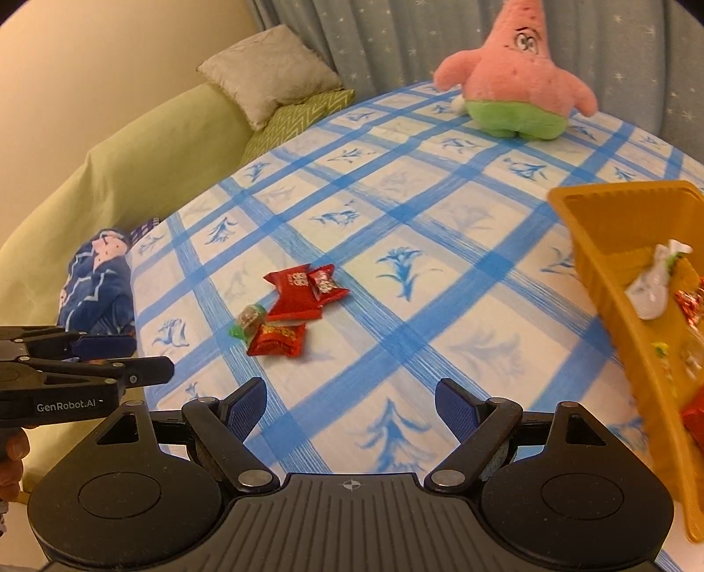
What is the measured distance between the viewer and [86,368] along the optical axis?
0.429 ft

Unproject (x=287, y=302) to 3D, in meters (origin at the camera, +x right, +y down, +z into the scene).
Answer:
(-0.054, -0.001, 0.278)

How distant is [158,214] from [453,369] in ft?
4.162

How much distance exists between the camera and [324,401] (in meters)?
0.232

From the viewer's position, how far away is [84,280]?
80.3 cm

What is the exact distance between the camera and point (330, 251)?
1.094ft

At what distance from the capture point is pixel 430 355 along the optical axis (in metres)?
0.234

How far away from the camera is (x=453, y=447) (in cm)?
18.9

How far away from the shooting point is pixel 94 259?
852 mm

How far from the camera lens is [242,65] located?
3.134ft

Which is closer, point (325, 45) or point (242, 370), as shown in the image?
point (242, 370)

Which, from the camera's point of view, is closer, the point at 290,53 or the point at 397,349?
the point at 397,349

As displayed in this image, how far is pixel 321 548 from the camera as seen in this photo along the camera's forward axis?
0.040 metres

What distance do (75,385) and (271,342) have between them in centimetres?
15.8

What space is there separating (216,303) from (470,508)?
1.064 feet

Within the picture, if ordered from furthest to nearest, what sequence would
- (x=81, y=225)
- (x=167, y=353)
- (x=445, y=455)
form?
(x=81, y=225), (x=167, y=353), (x=445, y=455)

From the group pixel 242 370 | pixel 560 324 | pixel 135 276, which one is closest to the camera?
pixel 560 324

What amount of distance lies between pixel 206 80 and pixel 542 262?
4.772 feet

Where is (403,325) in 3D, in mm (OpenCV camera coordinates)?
(42, 16, 257)

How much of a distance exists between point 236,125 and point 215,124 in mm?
83

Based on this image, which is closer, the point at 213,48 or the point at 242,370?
the point at 242,370

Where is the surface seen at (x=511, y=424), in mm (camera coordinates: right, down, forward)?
(42, 32, 76)

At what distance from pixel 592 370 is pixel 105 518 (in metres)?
0.267
